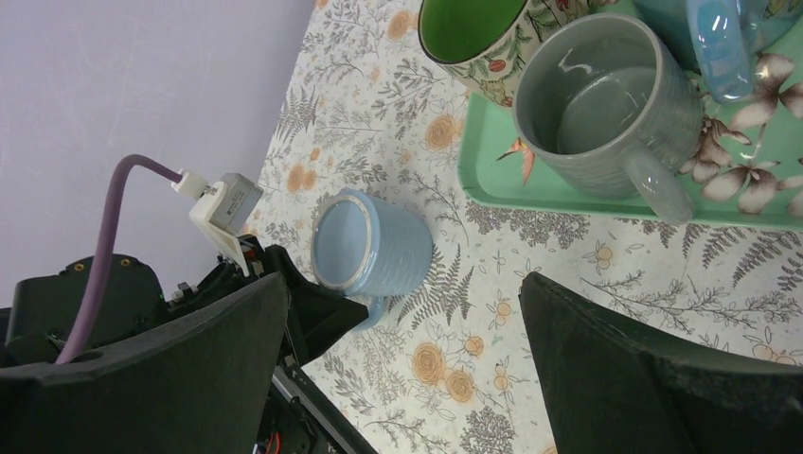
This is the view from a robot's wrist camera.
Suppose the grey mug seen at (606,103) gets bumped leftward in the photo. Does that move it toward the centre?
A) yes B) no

A

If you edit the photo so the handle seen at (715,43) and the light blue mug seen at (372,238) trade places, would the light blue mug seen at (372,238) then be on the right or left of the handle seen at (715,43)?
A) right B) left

A

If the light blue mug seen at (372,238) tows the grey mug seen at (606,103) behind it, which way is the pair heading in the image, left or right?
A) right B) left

B

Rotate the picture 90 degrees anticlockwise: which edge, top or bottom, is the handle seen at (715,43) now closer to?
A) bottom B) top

B

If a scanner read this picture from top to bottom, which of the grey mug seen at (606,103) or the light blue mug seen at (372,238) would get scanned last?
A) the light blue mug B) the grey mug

A

